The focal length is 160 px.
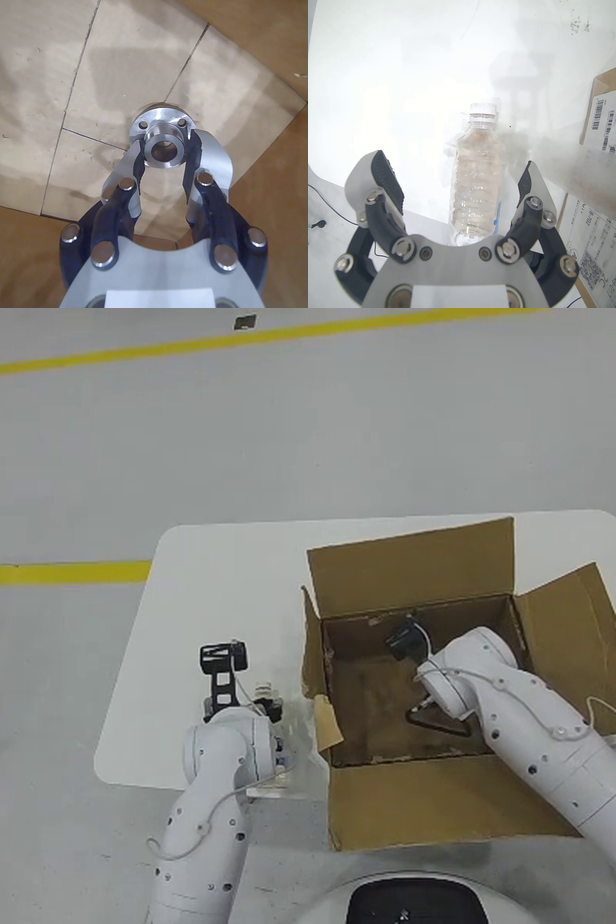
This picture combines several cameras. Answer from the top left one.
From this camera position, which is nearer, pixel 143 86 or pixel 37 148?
pixel 143 86

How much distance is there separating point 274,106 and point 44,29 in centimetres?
17.1

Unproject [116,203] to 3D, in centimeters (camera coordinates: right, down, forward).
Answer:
(-1.9, 2.4, 8.0)

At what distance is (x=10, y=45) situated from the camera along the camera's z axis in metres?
0.09

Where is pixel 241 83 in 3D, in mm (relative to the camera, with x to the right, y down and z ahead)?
(65, -53, 113)

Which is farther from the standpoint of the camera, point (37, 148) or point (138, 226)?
point (138, 226)

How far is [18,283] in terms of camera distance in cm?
13.2

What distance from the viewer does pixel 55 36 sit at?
92 millimetres

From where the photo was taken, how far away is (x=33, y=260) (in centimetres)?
14.9

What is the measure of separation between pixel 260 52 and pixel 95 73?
0.342 feet

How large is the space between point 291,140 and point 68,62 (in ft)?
0.60

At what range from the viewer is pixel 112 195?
0.09 meters

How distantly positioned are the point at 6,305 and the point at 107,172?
0.403ft

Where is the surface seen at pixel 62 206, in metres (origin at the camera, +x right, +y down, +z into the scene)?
(-0.094, 0.054, 0.173)

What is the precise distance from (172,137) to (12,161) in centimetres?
13.3

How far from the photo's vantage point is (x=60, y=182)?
15.5cm

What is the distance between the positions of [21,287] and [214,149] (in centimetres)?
18.4

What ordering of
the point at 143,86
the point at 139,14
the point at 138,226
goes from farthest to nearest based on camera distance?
the point at 138,226 > the point at 143,86 > the point at 139,14

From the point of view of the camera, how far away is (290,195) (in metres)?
0.12

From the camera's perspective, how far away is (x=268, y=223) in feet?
0.41

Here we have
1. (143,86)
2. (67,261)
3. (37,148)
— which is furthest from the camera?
(37,148)

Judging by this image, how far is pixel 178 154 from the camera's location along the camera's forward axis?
0.396 feet

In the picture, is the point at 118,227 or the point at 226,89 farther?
the point at 226,89
